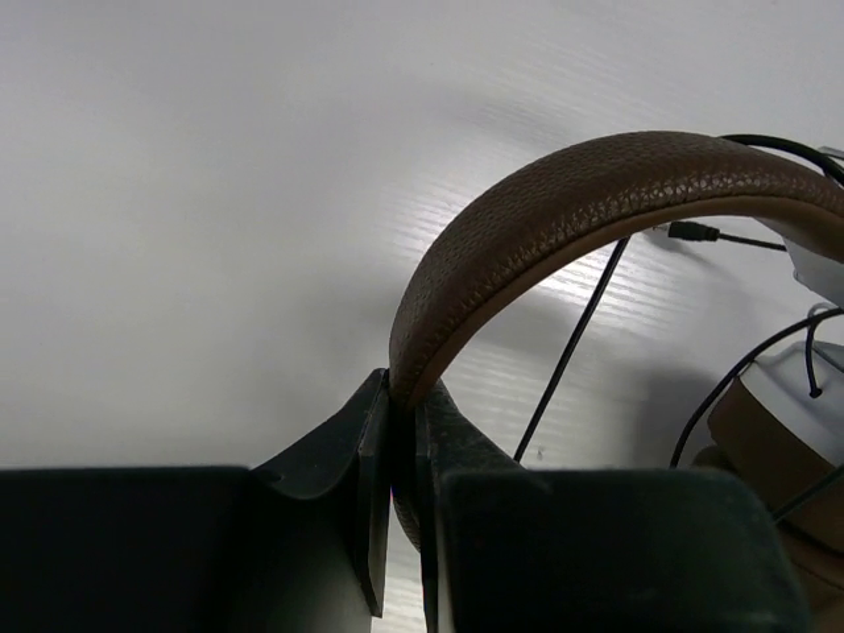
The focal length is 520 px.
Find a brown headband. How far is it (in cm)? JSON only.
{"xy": [596, 191], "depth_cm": 10.2}
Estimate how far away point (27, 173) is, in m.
0.188
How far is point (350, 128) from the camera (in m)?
0.210
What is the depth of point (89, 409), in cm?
18.7
